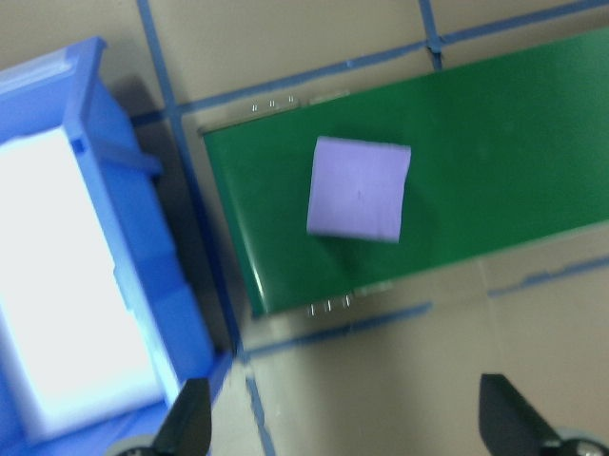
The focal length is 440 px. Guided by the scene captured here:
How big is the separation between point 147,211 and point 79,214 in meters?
0.07

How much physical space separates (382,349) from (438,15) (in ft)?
1.01

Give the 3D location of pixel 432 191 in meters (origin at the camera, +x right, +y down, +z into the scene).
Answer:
(0.092, -0.028, 0.328)

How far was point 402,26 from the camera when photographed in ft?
1.29

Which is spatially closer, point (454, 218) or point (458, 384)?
point (454, 218)

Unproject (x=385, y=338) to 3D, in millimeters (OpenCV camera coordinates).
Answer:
(72, 103, 410)

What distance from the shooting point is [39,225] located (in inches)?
14.67

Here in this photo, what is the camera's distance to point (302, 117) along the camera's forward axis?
12.86 inches

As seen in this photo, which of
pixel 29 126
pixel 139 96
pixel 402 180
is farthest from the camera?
pixel 139 96

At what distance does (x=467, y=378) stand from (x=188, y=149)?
334 mm

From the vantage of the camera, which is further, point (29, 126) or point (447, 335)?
point (447, 335)

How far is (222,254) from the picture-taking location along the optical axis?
16.01 inches

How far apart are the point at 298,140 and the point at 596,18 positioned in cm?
30.0

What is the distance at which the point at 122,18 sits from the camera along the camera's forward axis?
39.6 centimetres

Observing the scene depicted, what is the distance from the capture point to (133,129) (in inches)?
15.79

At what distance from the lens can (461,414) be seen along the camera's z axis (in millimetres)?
414

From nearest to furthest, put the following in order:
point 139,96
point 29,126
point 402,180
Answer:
point 402,180 < point 29,126 < point 139,96

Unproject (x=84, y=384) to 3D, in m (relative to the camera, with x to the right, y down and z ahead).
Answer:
(-0.192, 0.134, 0.377)

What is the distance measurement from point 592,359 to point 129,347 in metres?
0.42

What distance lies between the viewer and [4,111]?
34.2 cm

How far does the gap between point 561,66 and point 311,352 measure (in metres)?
0.31

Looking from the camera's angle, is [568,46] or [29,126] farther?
[29,126]

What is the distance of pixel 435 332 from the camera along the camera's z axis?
0.41 meters
